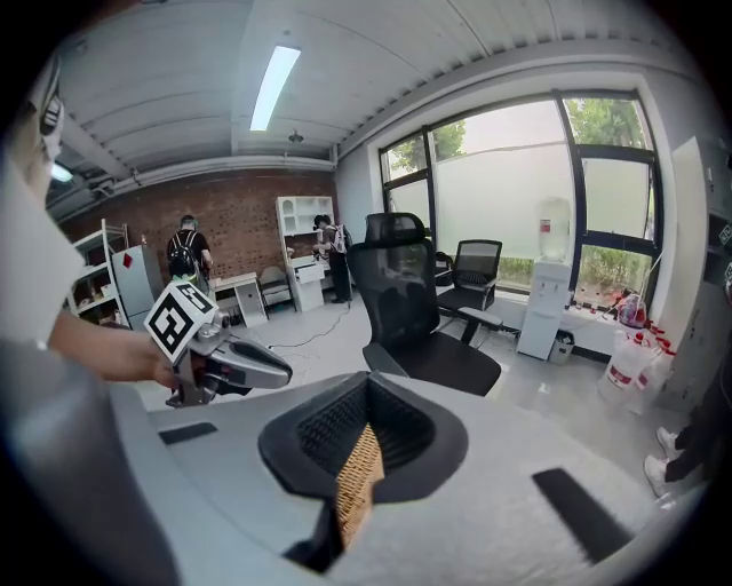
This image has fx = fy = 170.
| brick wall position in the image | (x=235, y=212) |
